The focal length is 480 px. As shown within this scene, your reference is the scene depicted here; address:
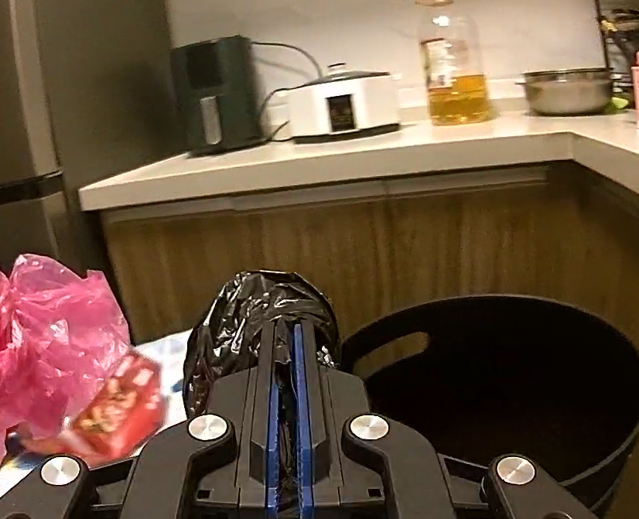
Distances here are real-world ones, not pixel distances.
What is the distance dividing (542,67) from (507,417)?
1130 millimetres

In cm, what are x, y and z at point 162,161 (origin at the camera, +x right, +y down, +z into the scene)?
(-43.1, -26.8, 122.8)

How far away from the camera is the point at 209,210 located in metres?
0.893

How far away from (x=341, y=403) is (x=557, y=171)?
0.792 metres

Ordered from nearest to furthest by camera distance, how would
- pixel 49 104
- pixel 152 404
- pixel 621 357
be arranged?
pixel 621 357 < pixel 152 404 < pixel 49 104

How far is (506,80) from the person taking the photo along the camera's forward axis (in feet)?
3.893

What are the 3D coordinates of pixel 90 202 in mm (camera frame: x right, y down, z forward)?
(-484, -116, 912)

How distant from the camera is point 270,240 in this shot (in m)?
0.889

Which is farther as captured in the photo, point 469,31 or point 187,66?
point 187,66

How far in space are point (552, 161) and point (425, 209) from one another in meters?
0.247

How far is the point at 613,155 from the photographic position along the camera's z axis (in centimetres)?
52.0

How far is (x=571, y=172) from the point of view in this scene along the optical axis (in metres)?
0.740

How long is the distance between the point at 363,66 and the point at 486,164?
649 millimetres

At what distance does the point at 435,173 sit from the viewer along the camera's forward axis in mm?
790

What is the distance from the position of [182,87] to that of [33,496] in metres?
1.203

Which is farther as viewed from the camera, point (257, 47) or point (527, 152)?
point (257, 47)

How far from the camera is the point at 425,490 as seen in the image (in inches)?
2.74

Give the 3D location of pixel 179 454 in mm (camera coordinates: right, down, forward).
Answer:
(-24, 35, 76)

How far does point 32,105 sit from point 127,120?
339mm

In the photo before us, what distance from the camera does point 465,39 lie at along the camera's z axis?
3.278 feet

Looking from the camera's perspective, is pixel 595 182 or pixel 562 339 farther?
pixel 595 182

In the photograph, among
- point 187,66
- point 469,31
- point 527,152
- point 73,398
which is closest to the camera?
point 73,398

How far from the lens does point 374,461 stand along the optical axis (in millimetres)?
80
